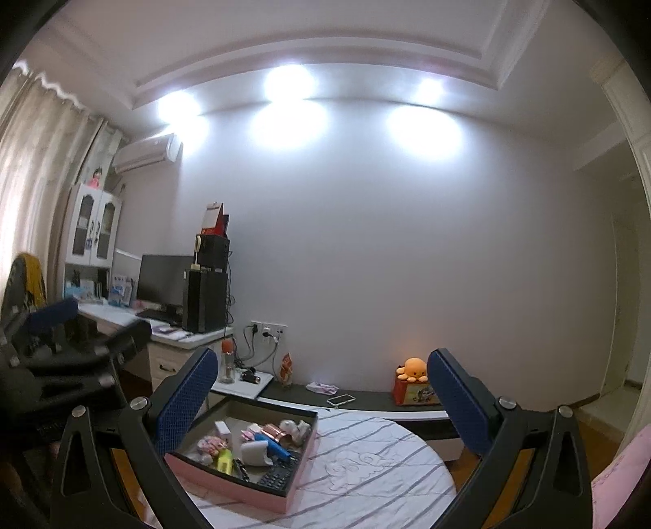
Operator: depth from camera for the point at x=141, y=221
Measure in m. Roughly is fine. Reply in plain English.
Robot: The distance from the camera to the point at x=141, y=221 comes out to 1.8 m.
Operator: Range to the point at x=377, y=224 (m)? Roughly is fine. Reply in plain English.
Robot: The point at x=377, y=224 appears at a camera distance of 1.5 m.
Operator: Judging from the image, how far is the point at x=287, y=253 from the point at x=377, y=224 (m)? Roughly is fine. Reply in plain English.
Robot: The distance separating the point at x=287, y=253 and the point at x=377, y=224 is roughly 0.6 m.
